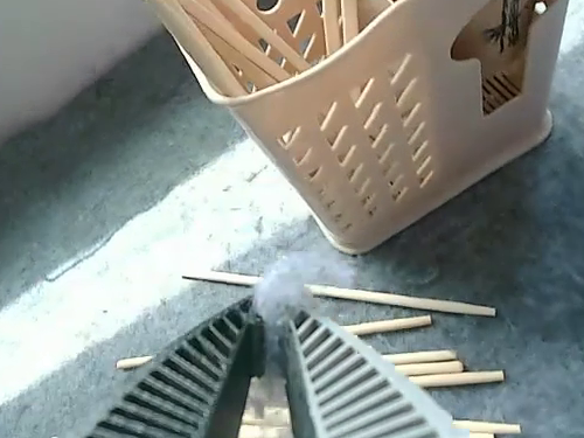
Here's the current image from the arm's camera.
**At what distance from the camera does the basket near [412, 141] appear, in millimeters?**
Looks like 237 millimeters.

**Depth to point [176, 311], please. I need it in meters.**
It's about 0.334 meters away.

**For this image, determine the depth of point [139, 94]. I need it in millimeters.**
Around 433 millimeters.

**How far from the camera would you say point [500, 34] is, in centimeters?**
The depth is 21.3 centimeters.

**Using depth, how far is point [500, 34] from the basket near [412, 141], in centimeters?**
The distance is about 5.4 centimeters.

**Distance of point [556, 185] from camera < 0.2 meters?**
No

